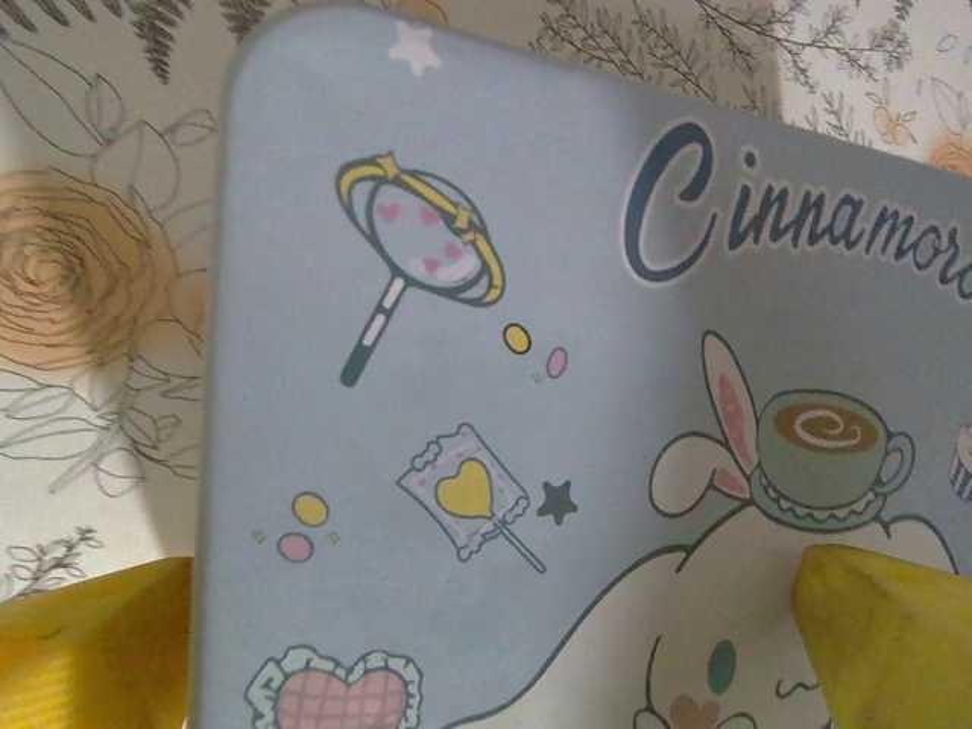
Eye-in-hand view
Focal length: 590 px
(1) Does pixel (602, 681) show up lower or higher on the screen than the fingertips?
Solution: lower
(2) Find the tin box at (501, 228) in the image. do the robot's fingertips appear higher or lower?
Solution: lower
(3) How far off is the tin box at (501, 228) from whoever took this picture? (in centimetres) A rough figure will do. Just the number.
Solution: 7
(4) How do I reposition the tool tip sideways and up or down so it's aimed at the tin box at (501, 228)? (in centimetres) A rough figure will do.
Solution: 0 left and 6 up
